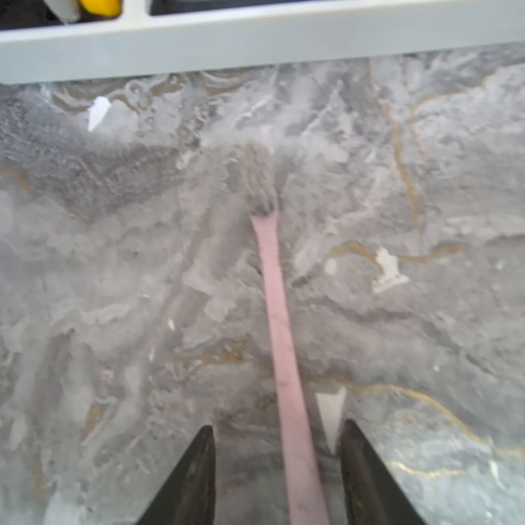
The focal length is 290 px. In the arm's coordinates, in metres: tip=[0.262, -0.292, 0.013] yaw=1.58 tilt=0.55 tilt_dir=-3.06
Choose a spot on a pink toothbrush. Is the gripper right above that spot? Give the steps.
Pink toothbrush: pixel (306, 500)
Spot straight below the gripper: (277, 431)
Offset right in the image ≈ 0.009 m
Offset up in the image ≈ -0.020 m
Image right, in the arm's axes = (cos(yaw), sin(yaw)) = (cos(1.58), sin(1.58)) = (-0.009, 1.000)
Image up, in the arm's axes = (-sin(yaw), cos(yaw)) = (-1.000, -0.009)
Move = offset right × image right + offset up × image up = 0.009 × (-0.009, 1.000) + (-0.020) × (-1.000, -0.009) = (0.020, 0.009) m
New position = tip + move = (0.262, -0.292) + (0.020, 0.009) = (0.282, -0.283) m
Length of the move = √(0.020² + 0.009²) = 0.022 m
Lined up (within 0.02 m)? 0.022 ≥ 0.02, so no
